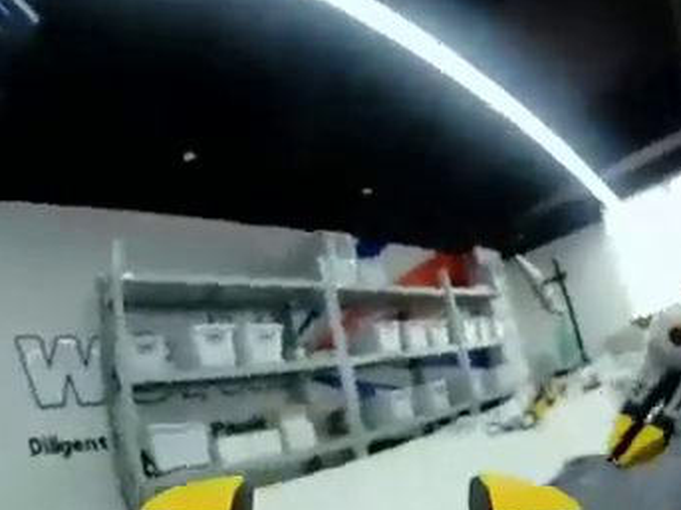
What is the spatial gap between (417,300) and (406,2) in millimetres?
2749

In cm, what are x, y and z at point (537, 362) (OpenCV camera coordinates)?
(259.4, 137.4, 499.1)

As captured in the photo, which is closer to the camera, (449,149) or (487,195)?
(449,149)

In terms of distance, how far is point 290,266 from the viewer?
3.749 meters

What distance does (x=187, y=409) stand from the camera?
8.538 feet

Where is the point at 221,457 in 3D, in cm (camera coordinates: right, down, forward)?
(-74.1, 121.9, 228.4)

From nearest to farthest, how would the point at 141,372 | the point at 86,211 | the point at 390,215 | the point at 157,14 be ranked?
the point at 157,14, the point at 141,372, the point at 86,211, the point at 390,215

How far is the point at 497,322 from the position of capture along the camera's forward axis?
4461mm

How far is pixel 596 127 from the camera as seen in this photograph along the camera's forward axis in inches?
138.11

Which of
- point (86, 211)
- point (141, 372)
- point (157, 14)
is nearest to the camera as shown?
point (157, 14)

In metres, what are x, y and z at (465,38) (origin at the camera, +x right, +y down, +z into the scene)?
(0.784, -1.410, 2.374)

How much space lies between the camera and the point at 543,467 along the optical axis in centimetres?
64.5

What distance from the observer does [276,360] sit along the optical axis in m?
2.534

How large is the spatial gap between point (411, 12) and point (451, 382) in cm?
316.5

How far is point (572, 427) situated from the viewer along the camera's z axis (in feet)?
2.973

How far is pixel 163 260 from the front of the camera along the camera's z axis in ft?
9.752

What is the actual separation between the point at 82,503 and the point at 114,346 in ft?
3.386

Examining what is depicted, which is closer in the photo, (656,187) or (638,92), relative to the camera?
(638,92)

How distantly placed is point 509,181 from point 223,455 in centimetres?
372.6

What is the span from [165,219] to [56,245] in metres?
0.921

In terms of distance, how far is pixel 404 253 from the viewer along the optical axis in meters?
4.983

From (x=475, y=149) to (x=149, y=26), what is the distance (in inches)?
109.80

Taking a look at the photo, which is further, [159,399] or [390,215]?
[390,215]
